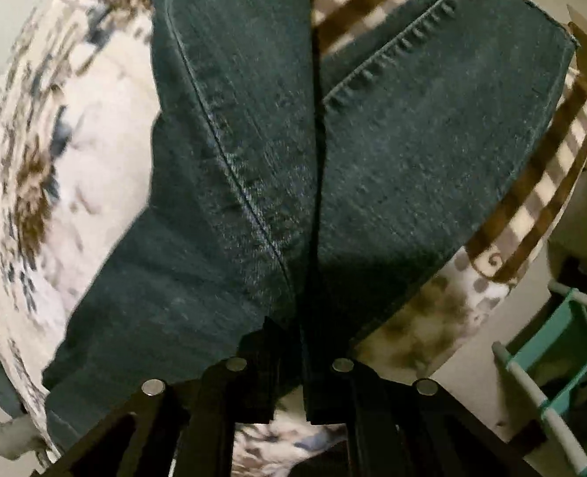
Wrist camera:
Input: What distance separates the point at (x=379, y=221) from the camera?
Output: 12.1 centimeters
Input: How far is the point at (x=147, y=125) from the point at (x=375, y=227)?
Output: 16.1 centimeters
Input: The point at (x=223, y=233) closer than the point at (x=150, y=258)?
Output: Yes
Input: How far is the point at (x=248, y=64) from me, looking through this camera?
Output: 12.4 centimeters
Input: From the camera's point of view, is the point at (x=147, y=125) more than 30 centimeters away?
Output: No
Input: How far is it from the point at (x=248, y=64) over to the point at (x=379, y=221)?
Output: 10.7 centimeters
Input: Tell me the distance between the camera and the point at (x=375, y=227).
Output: 12.2 centimeters
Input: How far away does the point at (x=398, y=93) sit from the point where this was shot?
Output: 11.1 centimeters
